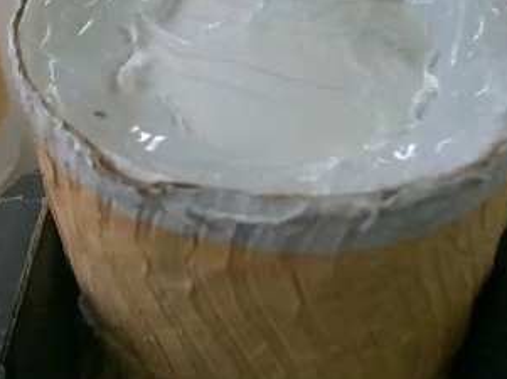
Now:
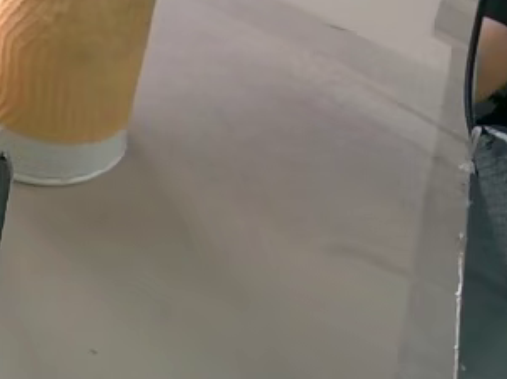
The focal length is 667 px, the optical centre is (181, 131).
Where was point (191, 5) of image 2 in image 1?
hidden
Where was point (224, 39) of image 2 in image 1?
hidden
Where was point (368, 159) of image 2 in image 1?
out of view
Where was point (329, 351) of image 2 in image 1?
out of view
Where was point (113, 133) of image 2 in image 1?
out of view
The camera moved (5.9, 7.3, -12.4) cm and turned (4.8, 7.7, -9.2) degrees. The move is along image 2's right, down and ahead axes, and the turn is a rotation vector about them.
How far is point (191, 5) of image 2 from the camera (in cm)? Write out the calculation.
Same point in image 1: hidden, so can't triangulate
Estimated depth ≈ 43.4 cm
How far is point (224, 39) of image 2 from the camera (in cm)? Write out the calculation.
Same point in image 1: hidden, so can't triangulate
Estimated depth ≈ 40.8 cm
